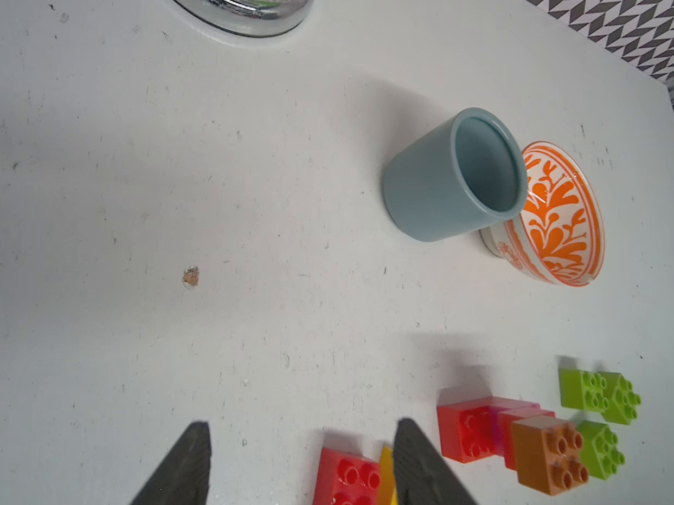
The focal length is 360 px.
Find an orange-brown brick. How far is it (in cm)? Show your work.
Location: (547, 438)
Endpoints: (516, 460), (580, 450)
Size in the image = √((580 − 516)² + (460 − 450)²) = 65 px
Real size ≈ 3.7 cm
Distance = focal length × real size / size in the image = 360 × 3.7 / 65 = 20.5 cm
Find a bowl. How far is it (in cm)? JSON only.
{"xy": [551, 242], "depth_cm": 34.2}
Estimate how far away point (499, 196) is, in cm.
26.8
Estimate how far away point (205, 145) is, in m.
0.242
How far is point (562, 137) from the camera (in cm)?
44.7
